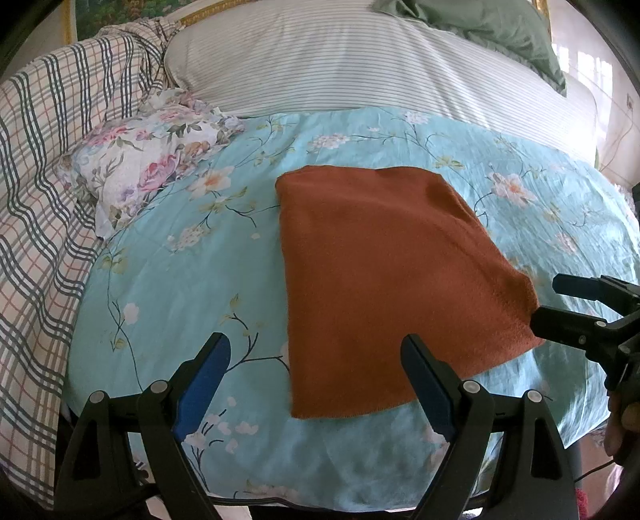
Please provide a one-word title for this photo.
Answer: Bedding
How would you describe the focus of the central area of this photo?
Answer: Reasonably sharp and clear
Tell me the distance between the rust-orange cloth seen at 383,280 and the striped pillow seen at 360,64.
Answer: 54.5 cm.
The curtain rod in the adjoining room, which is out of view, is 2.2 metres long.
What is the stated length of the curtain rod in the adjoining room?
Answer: 2.2 metres
Would the light-blue floral sheet seen at 192,272 be more than 16 cm from the camera in this shot? Yes or no?
Answer: Yes.
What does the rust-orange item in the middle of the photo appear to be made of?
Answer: It appears to be made of a soft, fuzzy fabric.
